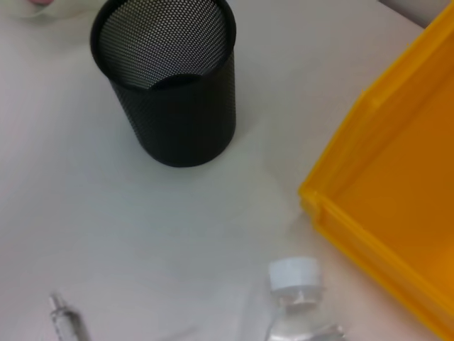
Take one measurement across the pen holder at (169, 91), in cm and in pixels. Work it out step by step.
Actual size ≈ 7.5 cm
Edges: (111, 83), (234, 83)
Size in the image = 234 − 111 = 123 px
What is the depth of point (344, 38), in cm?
36.4
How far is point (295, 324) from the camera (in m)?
0.27
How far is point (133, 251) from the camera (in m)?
0.30
